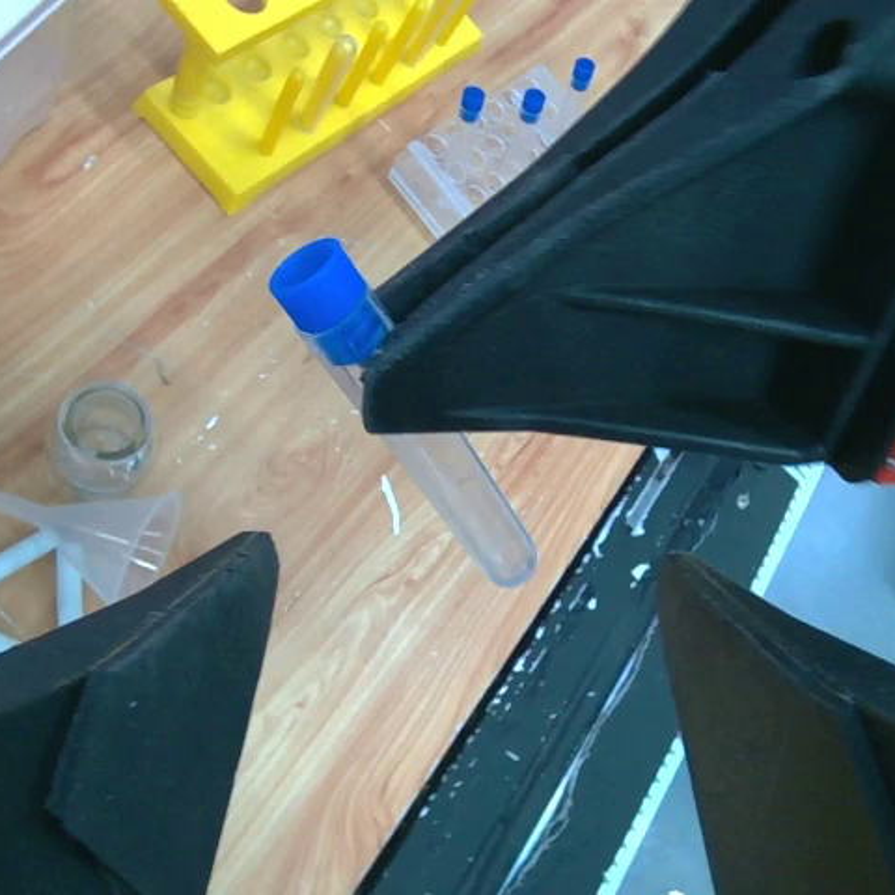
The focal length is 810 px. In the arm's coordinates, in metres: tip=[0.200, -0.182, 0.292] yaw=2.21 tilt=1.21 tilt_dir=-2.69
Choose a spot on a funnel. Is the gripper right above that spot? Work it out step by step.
Funnel: pixel (112, 532)
Going straight down, the gripper lands at: (211, 639)
Error right in the picture ≈ -0.051 m
Error up in the picture ≈ 0.047 m
Picture right, in the arm's axes = (cos(yaw), sin(yaw)) = (cos(2.21), sin(2.21)) = (-0.597, 0.803)
Picture up, in the arm's axes = (-sin(yaw), cos(yaw)) = (-0.803, -0.597)
Move = error right × picture right + error up × picture up = -0.051 × (-0.597, 0.803) + 0.047 × (-0.803, -0.597) = (-0.007, -0.069) m
Target = tip + move = (0.200, -0.182) + (-0.007, -0.069) = (0.193, -0.251) m
Length of the move = √((-0.007)² + (-0.069)²) = 0.069 m
Lined up (within 0.02 m)? 0.069 ≥ 0.02, so no
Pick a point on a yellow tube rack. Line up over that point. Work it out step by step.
Yellow tube rack: pixel (349, 56)
Going straight down, the gripper lands at: (211, 639)
Error right in the picture ≈ 0.027 m
Error up in the picture ≈ 0.298 m
Picture right, in the arm's axes = (cos(yaw), sin(yaw)) = (cos(2.21), sin(2.21)) = (-0.597, 0.803)
Picture up, in the arm's axes = (-sin(yaw), cos(yaw)) = (-0.803, -0.597)
Move = error right × picture right + error up × picture up = 0.027 × (-0.597, 0.803) + 0.298 × (-0.803, -0.597) = (-0.255, -0.156) m
Target = tip + move = (0.200, -0.182) + (-0.255, -0.156) = (-0.055, -0.338) m
Length of the move = √((-0.255)² + (-0.156)²) = 0.299 m
Lined up before the move (within 0.02 m)? 0.299 ≥ 0.02, so no
